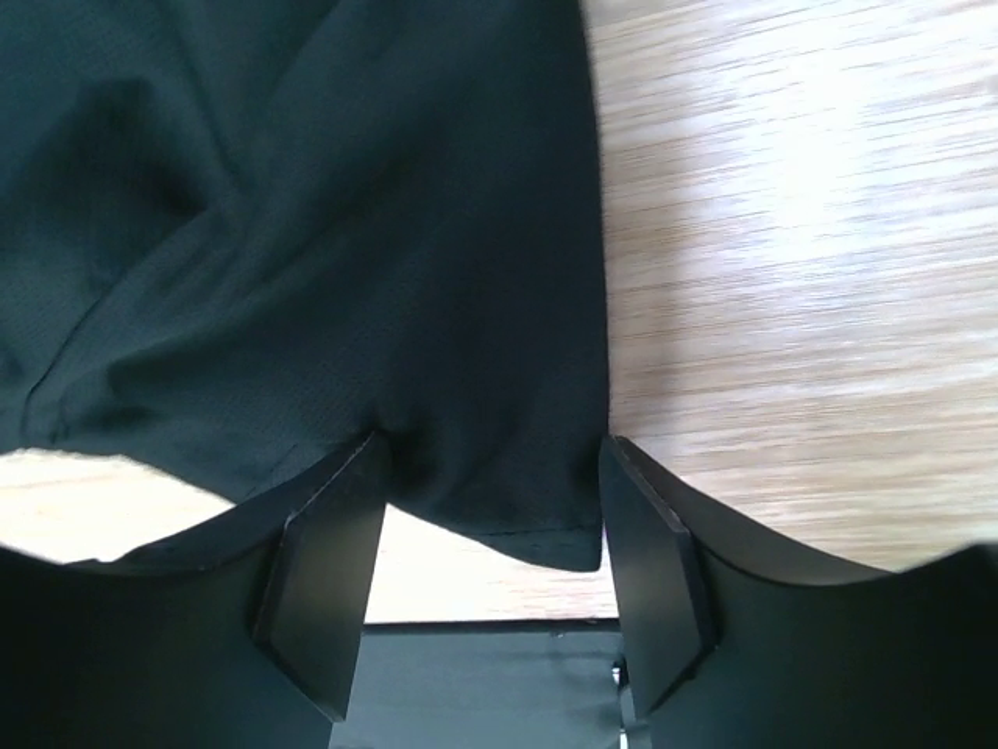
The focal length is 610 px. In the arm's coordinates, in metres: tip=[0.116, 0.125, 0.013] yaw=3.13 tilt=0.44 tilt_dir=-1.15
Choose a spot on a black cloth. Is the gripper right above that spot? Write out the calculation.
Black cloth: pixel (300, 227)
Going straight down, the gripper lands at: (490, 446)
Error right in the picture ≈ -0.042 m
Error up in the picture ≈ 0.053 m
Picture right, in the arm's axes = (cos(yaw), sin(yaw)) = (cos(3.13), sin(3.13)) = (-1.000, 0.012)
Picture up, in the arm's axes = (-sin(yaw), cos(yaw)) = (-0.012, -1.000)
Move = error right × picture right + error up × picture up = -0.042 × (-1.000, 0.012) + 0.053 × (-0.012, -1.000) = (0.041, -0.054) m
Goal = tip + move = (0.116, 0.125) + (0.041, -0.054) = (0.157, 0.071) m
Distance to move = √(0.041² + (-0.054)²) = 0.068 m
Lined up (within 0.02 m)? 0.068 ≥ 0.02, so no
